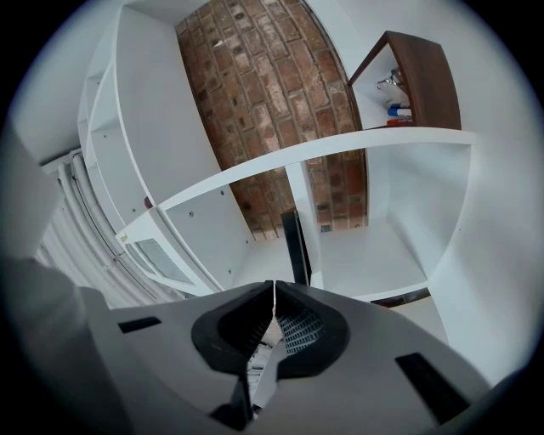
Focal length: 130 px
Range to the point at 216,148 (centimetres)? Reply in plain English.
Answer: Looks like 41.5 centimetres.
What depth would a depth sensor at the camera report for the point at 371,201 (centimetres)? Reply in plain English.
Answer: 31.9 centimetres, roughly.
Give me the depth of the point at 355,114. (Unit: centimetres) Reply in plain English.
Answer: The camera is 27.2 centimetres from the point at 355,114.
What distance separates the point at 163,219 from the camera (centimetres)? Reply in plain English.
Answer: It's about 20.4 centimetres away.
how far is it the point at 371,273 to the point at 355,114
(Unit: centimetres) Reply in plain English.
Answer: About 42.5 centimetres, straight-line.
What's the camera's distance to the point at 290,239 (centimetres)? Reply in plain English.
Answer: Somewhere near 12.9 centimetres.
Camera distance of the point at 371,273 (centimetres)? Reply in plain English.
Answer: 22.8 centimetres.
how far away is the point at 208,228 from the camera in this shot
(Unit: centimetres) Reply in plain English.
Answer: Around 29.1 centimetres.
